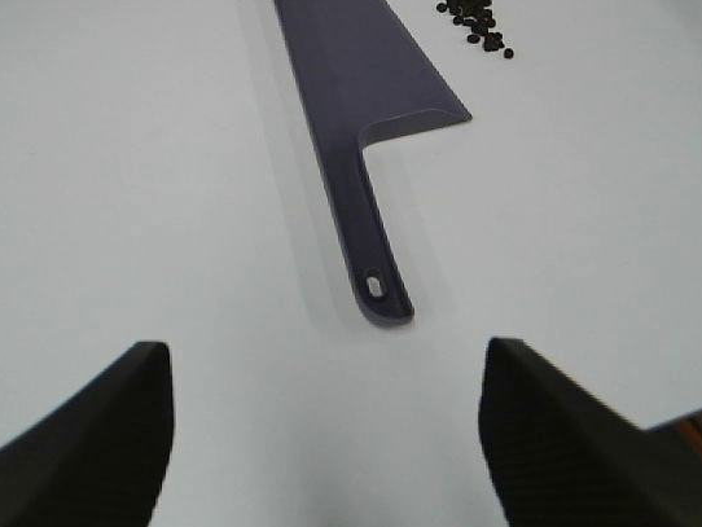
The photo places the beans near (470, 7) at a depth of 0.52 m.
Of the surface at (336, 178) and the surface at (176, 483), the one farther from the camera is the surface at (336, 178).
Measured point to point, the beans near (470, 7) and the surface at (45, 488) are 0.52 m apart.
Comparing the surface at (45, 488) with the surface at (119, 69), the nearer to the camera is the surface at (45, 488).
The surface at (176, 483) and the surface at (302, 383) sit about 0.08 m from each other.
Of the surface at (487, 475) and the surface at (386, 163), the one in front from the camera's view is the surface at (487, 475).
